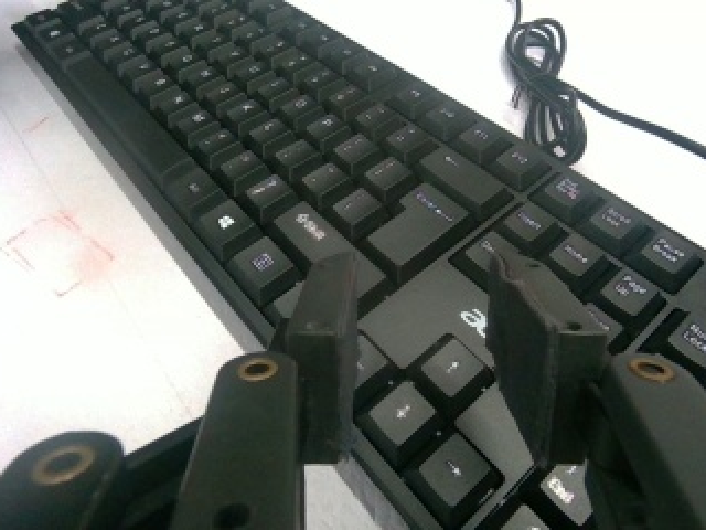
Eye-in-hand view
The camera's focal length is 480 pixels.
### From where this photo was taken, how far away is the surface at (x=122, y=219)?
Roughly 20.3cm.

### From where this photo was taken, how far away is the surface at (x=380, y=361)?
Roughly 13.5cm.

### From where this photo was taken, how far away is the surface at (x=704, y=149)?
Roughly 13.9cm.

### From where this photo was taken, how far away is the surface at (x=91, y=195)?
Roughly 21.3cm.

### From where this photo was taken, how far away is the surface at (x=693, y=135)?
Roughly 21.5cm.

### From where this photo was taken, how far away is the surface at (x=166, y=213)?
Roughly 18.5cm.

